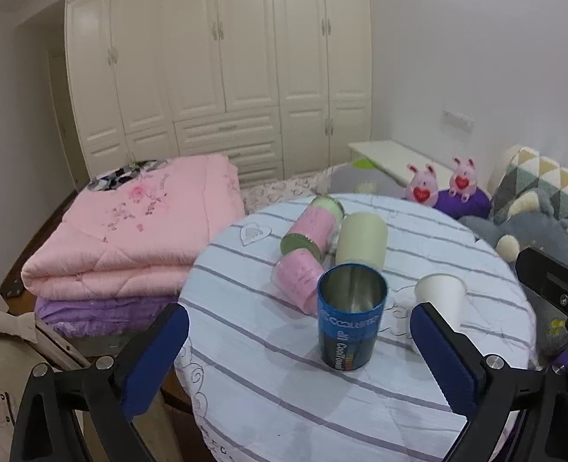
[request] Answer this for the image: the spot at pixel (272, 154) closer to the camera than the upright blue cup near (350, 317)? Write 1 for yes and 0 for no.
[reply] 0
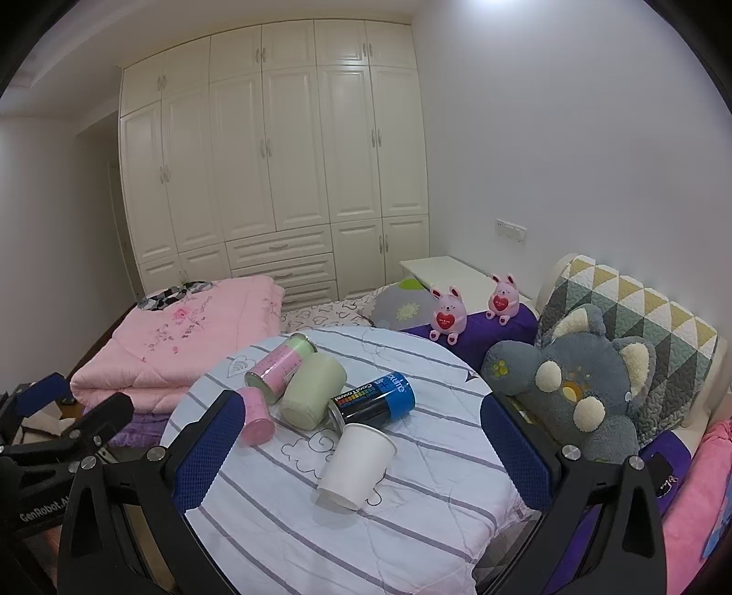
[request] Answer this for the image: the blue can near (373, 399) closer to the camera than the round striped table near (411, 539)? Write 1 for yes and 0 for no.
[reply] 0
